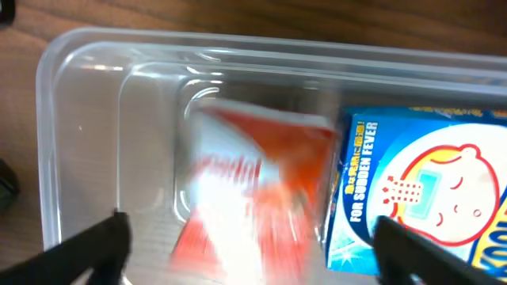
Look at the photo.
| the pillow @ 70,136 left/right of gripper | not found |
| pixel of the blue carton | 428,174 |
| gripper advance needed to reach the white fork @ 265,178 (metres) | no white fork in view |
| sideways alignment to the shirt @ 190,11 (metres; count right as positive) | can't see any shirt |
